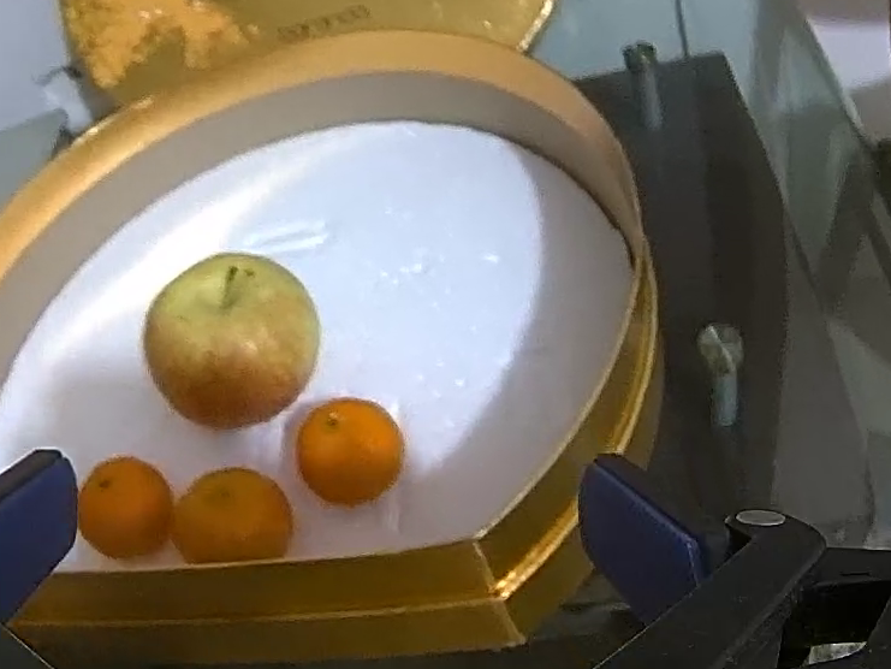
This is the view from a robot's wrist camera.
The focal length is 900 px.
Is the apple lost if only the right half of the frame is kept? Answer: yes
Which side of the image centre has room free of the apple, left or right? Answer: right
